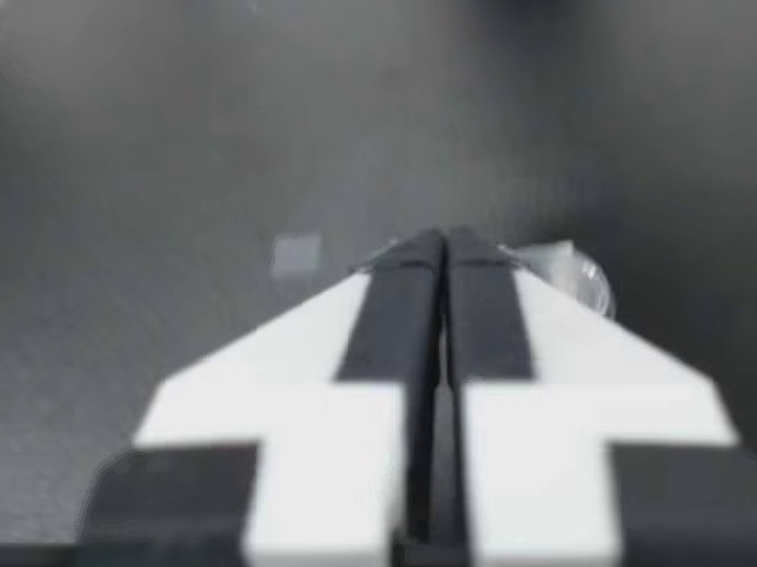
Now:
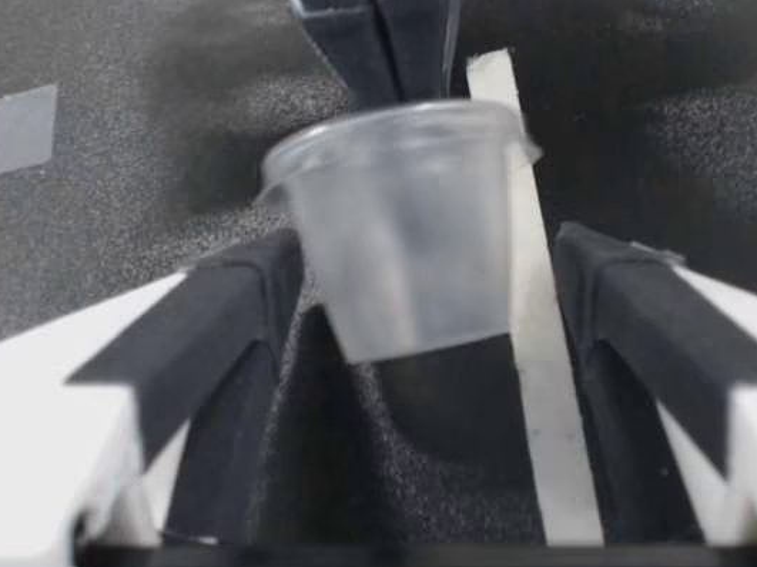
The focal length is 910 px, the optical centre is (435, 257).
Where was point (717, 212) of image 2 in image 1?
[657, 340]
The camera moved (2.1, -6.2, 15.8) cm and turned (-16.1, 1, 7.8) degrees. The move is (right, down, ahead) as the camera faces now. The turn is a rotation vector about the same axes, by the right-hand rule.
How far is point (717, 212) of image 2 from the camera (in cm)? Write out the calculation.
Same point in image 1: (657, 340)
Lens distortion: small
With the camera's turn undone = (657, 340) rotated by (16.1, -1, -7.8) degrees = (636, 52)
Disparity in y = 52 - 212 = -160 px
Pixels from centre = 52 - 257 = -205 px
Depth = (focal length · move down - pixels from centre · move ahead) / disparity = (910 · (-6.2) - (-205) · 15.8) / (-160) = (-5642 - (-3239)) / (-160) = -2403 / (-160) = 15.0 cm
